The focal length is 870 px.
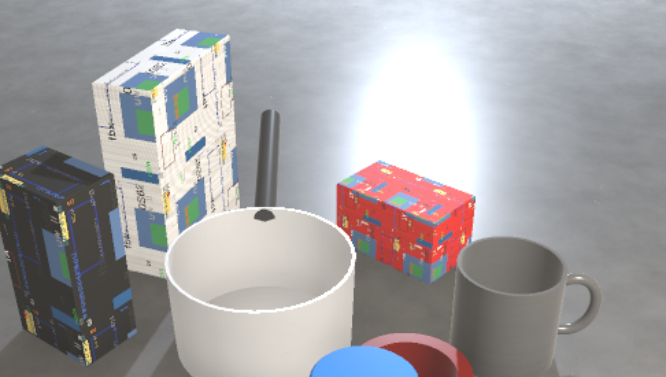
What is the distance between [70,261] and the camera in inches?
28.41

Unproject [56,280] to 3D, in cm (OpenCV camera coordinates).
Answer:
(-24.2, 8.1, 74.3)

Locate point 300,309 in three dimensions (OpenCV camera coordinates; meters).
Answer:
(-0.026, 0.098, 0.706)

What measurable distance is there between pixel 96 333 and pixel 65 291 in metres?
0.057

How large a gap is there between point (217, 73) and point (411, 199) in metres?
0.242

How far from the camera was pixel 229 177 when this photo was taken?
987mm

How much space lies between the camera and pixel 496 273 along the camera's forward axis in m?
0.818

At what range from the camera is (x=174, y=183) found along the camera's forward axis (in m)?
0.867

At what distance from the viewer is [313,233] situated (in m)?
0.838

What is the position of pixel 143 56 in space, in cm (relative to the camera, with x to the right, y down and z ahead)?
(-19.2, -13.3, 87.1)

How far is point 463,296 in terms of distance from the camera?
754mm

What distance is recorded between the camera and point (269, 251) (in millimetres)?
864

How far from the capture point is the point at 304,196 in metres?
1.054

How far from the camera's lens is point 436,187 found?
3.026 feet
